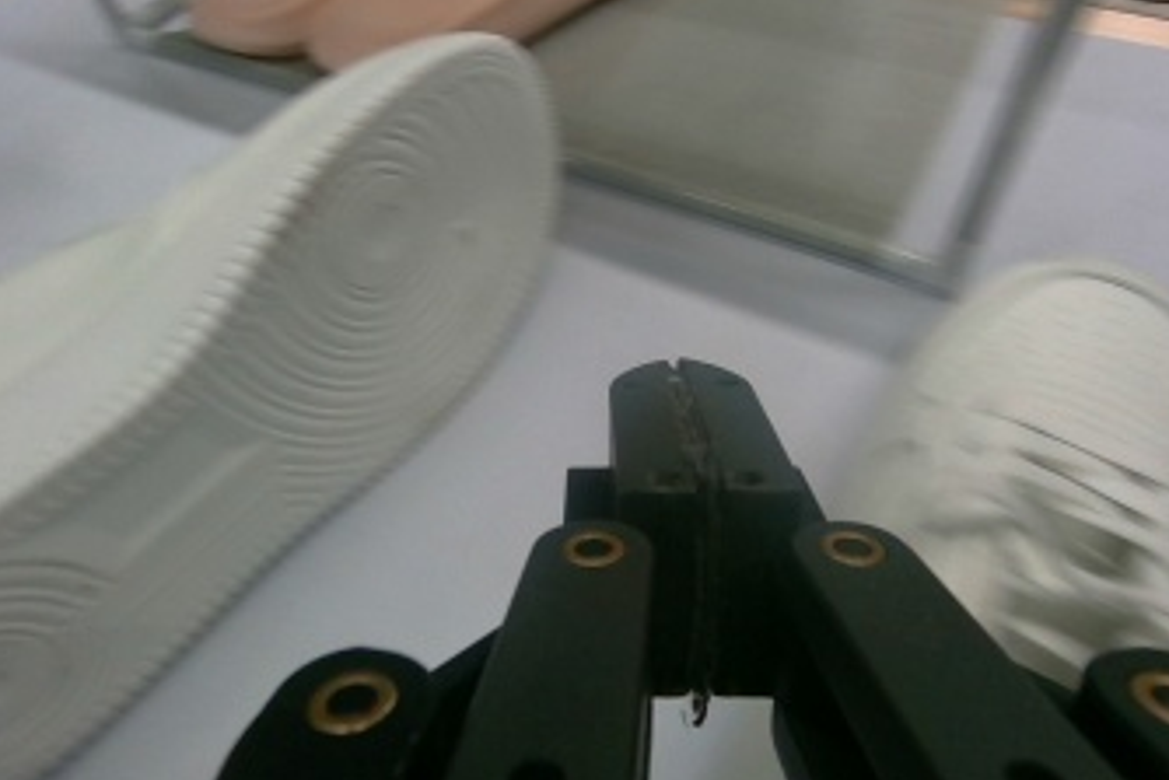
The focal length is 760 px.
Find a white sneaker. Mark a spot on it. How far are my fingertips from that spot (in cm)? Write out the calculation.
Where the fingertips would meet: pixel (667, 425), depth ≈ 11.2 cm
White sneaker: pixel (169, 390), depth ≈ 18.8 cm
Ahead = object depth - fingertip depth = 18.8 - 11.2 = 7.6 cm
Right of the fingertips ≈ -11.8 cm
Down from the fingertips ≈ -0.4 cm
Total distance = √(ahead² + right² + down²) = √(7.6² + (-11.8)² + (-0.4)²) = 14.0 cm
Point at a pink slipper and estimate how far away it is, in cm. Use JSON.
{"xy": [404, 5], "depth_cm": 38.2}
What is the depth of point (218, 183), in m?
0.209
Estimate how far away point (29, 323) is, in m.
0.207
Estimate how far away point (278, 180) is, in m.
0.197
